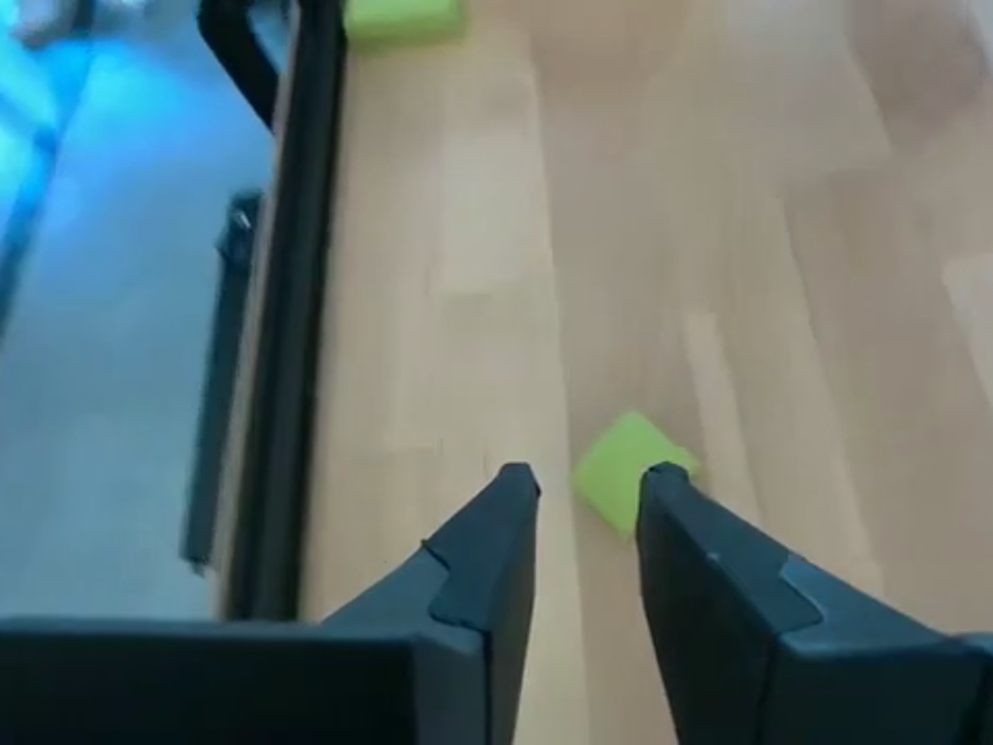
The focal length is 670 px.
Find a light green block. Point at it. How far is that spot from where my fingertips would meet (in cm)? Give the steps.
Where the fingertips would meet: pixel (587, 495), depth ≈ 11.0 cm
Light green block: pixel (632, 445), depth ≈ 23.9 cm
Ahead = object depth - fingertip depth = 23.9 - 11.0 = 12.9 cm
Right of the fingertips ≈ 2.8 cm
Down from the fingertips ≈ 0.5 cm
Distance = √(ahead² + right² + down²) = √(12.9² + 2.8² + 0.5²) = 13.2 cm
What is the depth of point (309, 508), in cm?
25.7
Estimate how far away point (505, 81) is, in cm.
33.9
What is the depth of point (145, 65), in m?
1.903
